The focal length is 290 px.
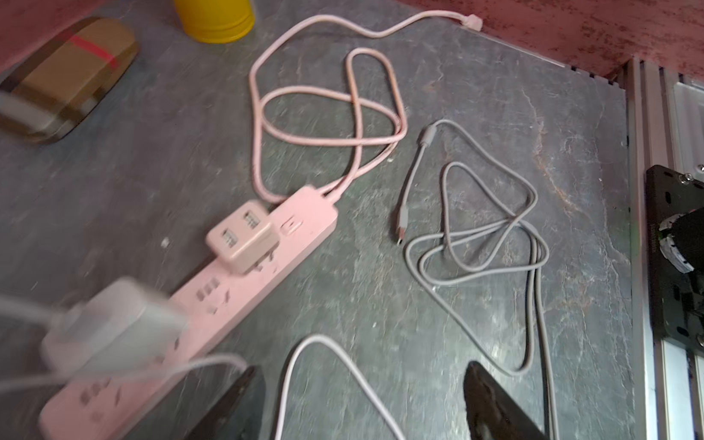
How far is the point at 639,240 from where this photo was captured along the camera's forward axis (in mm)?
300

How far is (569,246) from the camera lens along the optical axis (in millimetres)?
292

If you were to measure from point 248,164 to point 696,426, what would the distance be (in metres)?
0.456

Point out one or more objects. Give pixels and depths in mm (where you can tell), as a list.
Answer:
- beige two-port adapter (242,236): 199 mm
- grey cable (471,232)
- white charger (111,328): 159 mm
- pink power strip (204,305): 222 mm

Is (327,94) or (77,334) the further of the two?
(327,94)

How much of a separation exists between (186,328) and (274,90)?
0.252 m

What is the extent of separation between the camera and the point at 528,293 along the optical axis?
0.267m

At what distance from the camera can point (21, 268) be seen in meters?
0.253

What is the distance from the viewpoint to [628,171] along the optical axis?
0.337 meters

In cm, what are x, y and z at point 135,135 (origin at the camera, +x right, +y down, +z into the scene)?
(-22.9, -8.4, 31.4)

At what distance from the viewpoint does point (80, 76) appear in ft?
0.989

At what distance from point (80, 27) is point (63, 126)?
110 mm

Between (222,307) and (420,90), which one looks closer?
(222,307)

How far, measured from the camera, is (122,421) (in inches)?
7.56

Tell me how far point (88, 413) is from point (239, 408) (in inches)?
7.48

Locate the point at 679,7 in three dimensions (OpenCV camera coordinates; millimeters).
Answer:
(449, -274, 370)

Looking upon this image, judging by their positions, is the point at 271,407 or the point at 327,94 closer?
the point at 271,407

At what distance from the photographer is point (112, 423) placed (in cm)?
19.1
